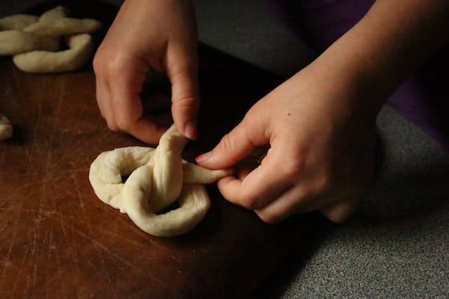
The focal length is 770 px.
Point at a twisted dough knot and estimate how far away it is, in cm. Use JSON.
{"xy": [155, 184], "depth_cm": 53.0}
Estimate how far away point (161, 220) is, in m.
0.515
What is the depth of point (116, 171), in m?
0.541
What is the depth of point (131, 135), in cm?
58.6
